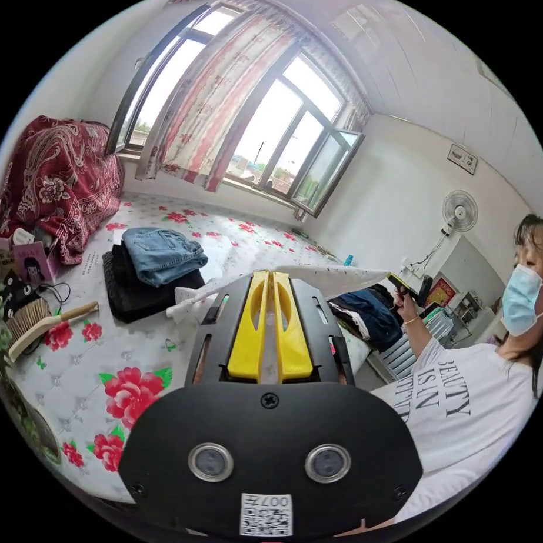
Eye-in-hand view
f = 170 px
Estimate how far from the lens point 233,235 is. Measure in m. I'd estimate 1.44 m.
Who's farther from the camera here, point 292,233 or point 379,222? Point 292,233, by depth.
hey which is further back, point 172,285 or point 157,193 Point 157,193, it's more distant.
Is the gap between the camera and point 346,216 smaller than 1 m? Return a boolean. false
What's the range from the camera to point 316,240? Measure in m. Maybe 2.54 m.
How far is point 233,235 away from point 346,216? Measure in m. That's roughly 1.66 m.
